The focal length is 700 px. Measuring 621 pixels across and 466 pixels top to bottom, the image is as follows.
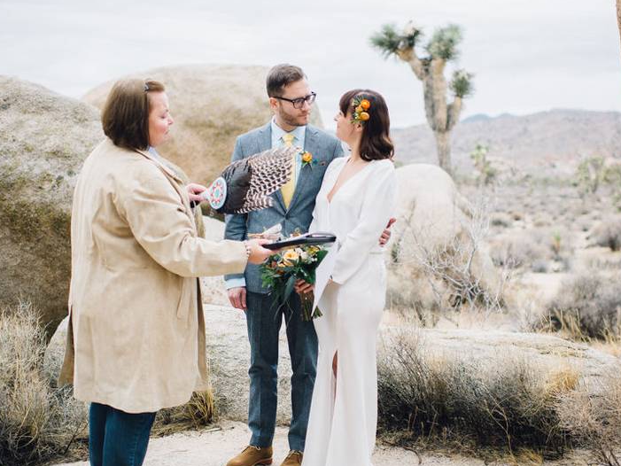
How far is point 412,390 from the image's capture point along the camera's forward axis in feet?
17.9

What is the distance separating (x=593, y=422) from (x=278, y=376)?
2512mm

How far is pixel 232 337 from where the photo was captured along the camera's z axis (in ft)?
20.4

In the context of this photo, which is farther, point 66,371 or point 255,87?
point 255,87

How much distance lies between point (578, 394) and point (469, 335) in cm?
246

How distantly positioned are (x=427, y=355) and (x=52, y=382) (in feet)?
10.0

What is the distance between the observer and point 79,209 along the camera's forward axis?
3.65m

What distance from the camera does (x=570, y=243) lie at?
798 inches

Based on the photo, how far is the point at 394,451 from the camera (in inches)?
200

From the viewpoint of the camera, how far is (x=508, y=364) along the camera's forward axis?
5.32m

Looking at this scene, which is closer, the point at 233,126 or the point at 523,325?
the point at 523,325

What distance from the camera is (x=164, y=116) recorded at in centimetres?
364

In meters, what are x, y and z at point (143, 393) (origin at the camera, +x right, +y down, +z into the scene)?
(-0.83, 0.80, 3.47)

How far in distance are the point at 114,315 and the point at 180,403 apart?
57cm

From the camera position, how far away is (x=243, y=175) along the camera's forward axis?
3.88 metres

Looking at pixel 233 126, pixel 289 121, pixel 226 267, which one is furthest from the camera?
pixel 233 126

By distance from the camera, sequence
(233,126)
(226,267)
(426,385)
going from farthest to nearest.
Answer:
(233,126)
(426,385)
(226,267)

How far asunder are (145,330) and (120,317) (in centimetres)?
14

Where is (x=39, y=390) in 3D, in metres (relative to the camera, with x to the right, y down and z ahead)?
(-1.93, 1.12, 5.02)

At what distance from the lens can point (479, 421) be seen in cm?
517

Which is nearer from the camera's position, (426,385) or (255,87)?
(426,385)

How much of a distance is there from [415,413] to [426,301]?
5226mm

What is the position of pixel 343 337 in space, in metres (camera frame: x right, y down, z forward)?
(0.19, 0.61, 4.06)
